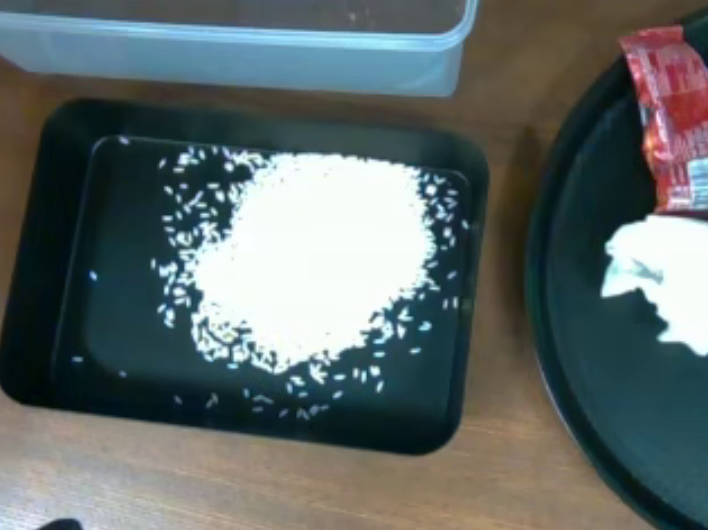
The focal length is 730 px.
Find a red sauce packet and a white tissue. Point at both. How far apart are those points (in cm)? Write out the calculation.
Red sauce packet: at (684, 140), depth ≈ 43.2 cm
White tissue: at (679, 261), depth ≈ 42.0 cm
Offset across the image ≈ 7.3 cm
Depth offset = 43.2 - 42.0 = 1.2 cm
Straight-line distance = √(offset across the image² + depth offset²) = √(7.3² + 1.2²) = 7.4 cm
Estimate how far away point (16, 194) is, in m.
0.471
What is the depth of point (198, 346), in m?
0.451
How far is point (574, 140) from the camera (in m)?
0.447
